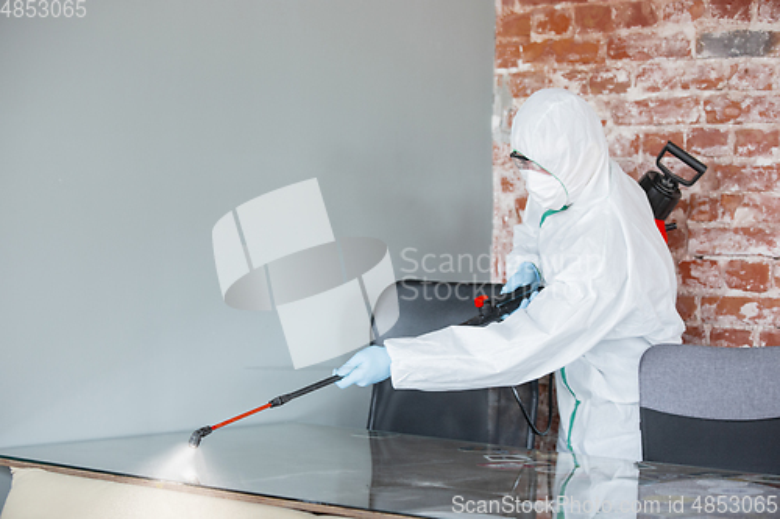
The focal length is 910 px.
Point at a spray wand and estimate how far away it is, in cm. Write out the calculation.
Pixel: (484, 318)
Edges: (191, 440), (540, 287)
Apparent size = sqrt((540 - 191)^2 + (440 - 287)^2) = 381 px
Real size ≈ 89.4 cm
Distance = focal length * real size / apparent size = 910 * 89.4 / 381 = 213.5 cm
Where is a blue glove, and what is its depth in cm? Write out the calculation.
Pixel: (365, 368)
Edges: (336, 382), (389, 356)
Apparent size = sqrt((389 - 336)^2 + (382 - 356)^2) = 59 px
Real size ≈ 13.0 cm
Distance = focal length * real size / apparent size = 910 * 13.0 / 59 = 200.5 cm
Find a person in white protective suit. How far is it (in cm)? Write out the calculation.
Pixel: (574, 298)
Edges: (559, 448), (599, 120)
Apparent size = sqrt((599 - 559)^2 + (448 - 120)^2) = 330 px
Real size ≈ 75.4 cm
Distance = focal length * real size / apparent size = 910 * 75.4 / 330 = 207.9 cm
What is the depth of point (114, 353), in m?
1.913
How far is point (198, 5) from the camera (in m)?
2.041
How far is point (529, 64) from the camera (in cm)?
281.6
